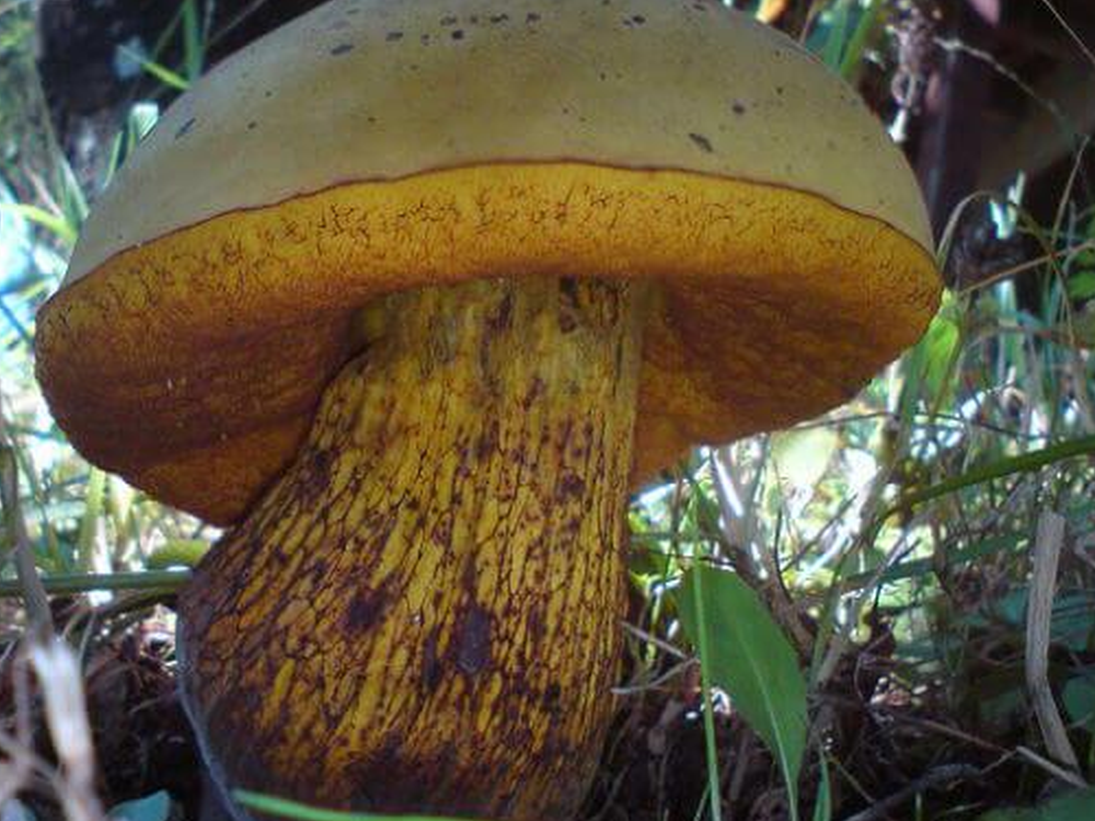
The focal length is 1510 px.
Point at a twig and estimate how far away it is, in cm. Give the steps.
Location: (1041, 638)
Opposite edges: (1041, 513), (1052, 756)
Size in the image = √((1052 − 1041)² + (756 − 513)²) = 243 px
True size ≈ 3.4 cm
Distance = focal length × true size ÷ size in the image = 1510 × 3.4 ÷ 243 = 21.1 cm
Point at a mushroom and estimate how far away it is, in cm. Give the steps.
Location: (465, 353)
Opposite edges: (189, 708), (728, 12)
Size in the image = √((728 − 189)² + (708 − 12)²) = 880 px
True size ≈ 13.2 cm
Distance = focal length × true size ÷ size in the image = 1510 × 13.2 ÷ 880 = 22.6 cm
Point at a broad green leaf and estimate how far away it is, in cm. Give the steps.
Location: (750, 662)
Opposite edges: (699, 565), (796, 795)
Size in the image = √((796 − 699)² + (795 − 565)²) = 250 px
True size ≈ 3.4 cm
Distance = focal length × true size ÷ size in the image = 1510 × 3.4 ÷ 250 = 20.5 cm
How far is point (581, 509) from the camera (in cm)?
24.2
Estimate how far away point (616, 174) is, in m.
0.189
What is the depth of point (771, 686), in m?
0.206
